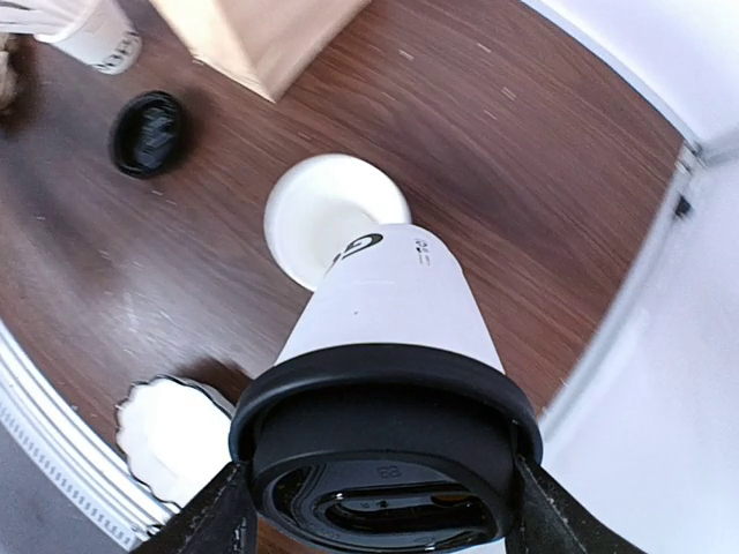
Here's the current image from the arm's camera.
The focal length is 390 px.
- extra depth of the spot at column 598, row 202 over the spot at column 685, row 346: 3 inches
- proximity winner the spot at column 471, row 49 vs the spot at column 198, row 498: the spot at column 198, row 498
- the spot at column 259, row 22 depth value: 10 inches
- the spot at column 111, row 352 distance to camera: 14 inches
